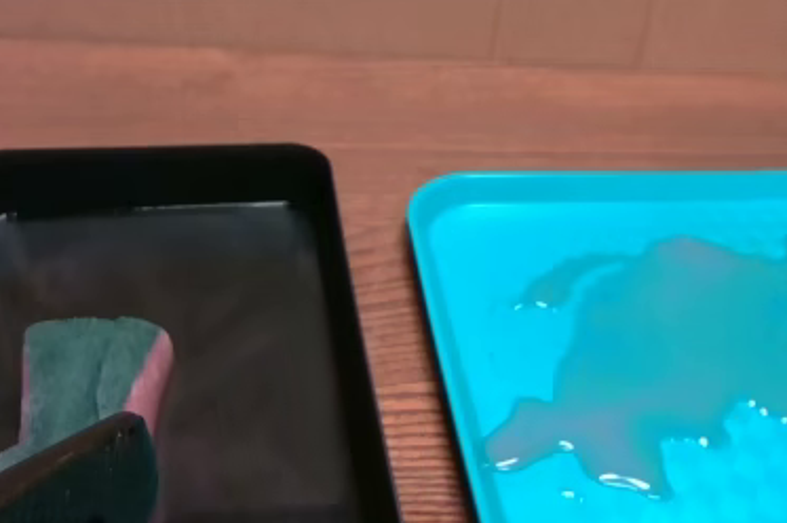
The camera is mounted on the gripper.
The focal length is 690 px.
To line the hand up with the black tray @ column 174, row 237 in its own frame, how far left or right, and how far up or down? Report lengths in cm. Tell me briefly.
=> The gripper should go 16.8 cm left and 10.1 cm down.
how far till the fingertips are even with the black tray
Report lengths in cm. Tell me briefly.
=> Estimated 25.1 cm.
